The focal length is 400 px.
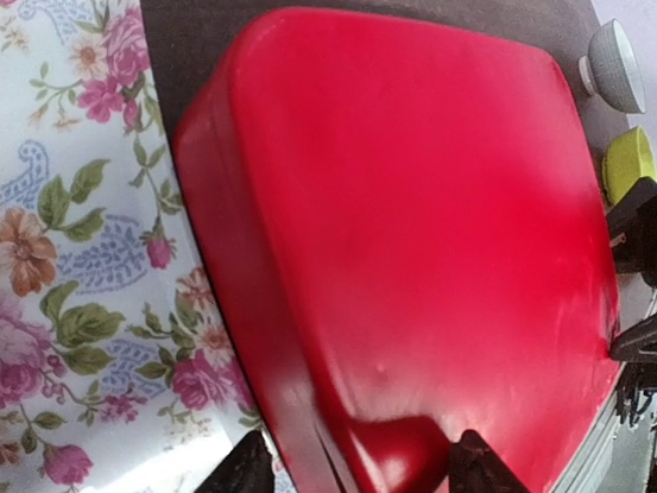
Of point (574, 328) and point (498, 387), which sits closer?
point (498, 387)

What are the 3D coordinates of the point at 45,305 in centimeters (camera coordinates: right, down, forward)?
(-8.3, 1.7, 9.7)

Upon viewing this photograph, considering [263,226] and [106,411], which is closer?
[263,226]

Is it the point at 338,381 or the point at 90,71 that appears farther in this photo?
the point at 90,71

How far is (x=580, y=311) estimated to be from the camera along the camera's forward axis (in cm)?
13.9

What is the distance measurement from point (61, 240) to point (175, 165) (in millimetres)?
42

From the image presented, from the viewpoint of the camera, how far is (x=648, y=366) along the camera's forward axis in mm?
402

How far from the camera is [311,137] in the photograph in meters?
0.081

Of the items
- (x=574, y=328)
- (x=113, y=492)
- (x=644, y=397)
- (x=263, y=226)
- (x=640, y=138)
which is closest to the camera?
(x=263, y=226)

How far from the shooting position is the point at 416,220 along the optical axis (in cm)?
9.4

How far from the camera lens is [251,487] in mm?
77

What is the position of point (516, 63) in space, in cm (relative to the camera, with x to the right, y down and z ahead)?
(7.4, -7.4, 13.7)

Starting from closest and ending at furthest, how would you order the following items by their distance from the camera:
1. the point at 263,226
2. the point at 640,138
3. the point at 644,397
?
the point at 263,226, the point at 640,138, the point at 644,397

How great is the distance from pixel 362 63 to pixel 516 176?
6.6 centimetres

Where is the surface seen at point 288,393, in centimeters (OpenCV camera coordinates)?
(-1.0, 3.7, 9.5)

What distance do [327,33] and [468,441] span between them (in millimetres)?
102

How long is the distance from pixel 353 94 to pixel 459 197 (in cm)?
4.0

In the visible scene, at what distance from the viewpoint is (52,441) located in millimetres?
93

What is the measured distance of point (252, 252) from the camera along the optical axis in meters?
0.085

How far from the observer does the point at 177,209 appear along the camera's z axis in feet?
0.358

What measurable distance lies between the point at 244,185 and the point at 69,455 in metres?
0.101

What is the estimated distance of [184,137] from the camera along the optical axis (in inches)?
4.05

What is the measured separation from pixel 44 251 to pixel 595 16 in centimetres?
71.1
